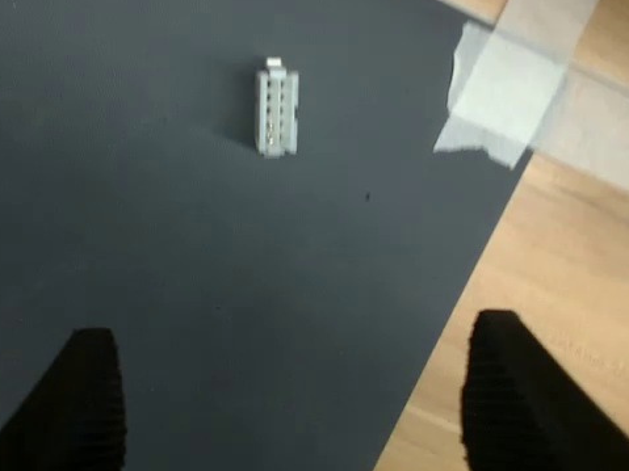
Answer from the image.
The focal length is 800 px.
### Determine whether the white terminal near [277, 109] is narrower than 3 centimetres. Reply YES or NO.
YES.

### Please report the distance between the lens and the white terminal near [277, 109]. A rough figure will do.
25 centimetres.

